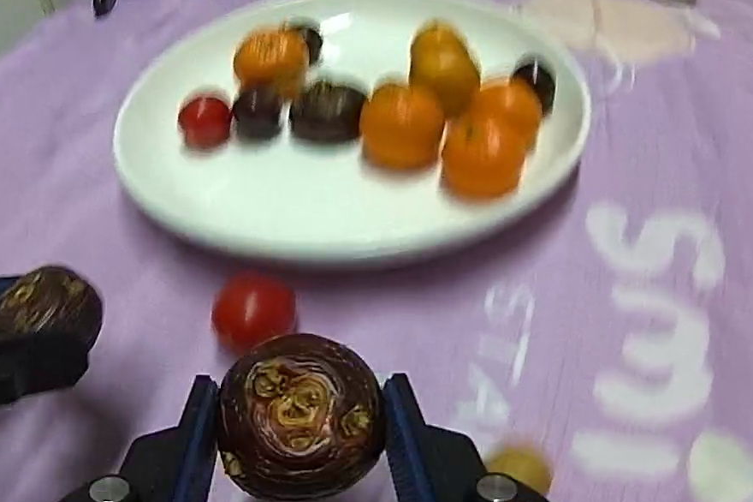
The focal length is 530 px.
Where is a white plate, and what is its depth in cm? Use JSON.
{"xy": [286, 198], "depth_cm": 24.9}
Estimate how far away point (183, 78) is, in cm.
31.8
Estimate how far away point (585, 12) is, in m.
0.363
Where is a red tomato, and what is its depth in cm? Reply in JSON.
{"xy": [252, 310], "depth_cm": 18.6}
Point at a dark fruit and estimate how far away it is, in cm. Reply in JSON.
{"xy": [300, 430], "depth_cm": 10.6}
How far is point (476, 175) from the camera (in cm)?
21.3
